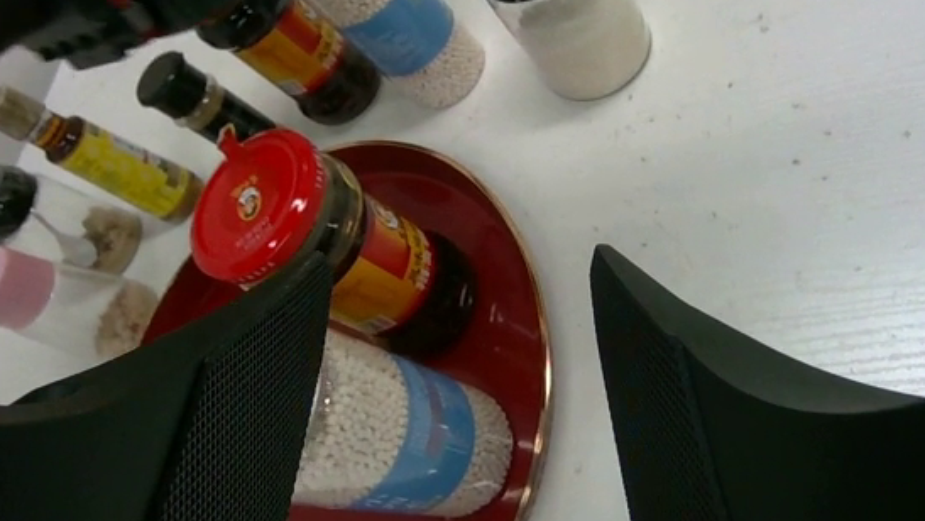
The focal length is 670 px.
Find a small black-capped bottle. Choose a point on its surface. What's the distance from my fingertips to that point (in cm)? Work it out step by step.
Where the fingertips would meet: pixel (459, 263), depth ≈ 14.9 cm
Small black-capped bottle: pixel (198, 95), depth ≈ 43.1 cm
Ahead = object depth - fingertip depth = 43.1 - 14.9 = 28.2 cm
Right of the fingertips ≈ -17.9 cm
Down from the fingertips ≈ -7.2 cm
Distance = √(ahead² + right² + down²) = √(28.2² + (-17.9)² + (-7.2)²) = 34.2 cm
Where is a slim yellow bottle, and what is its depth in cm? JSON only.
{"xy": [105, 158], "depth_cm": 46.2}
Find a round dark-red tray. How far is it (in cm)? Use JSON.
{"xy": [533, 357], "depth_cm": 31.8}
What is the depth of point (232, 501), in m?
0.090
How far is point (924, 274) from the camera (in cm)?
26.0
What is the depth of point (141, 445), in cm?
6.6
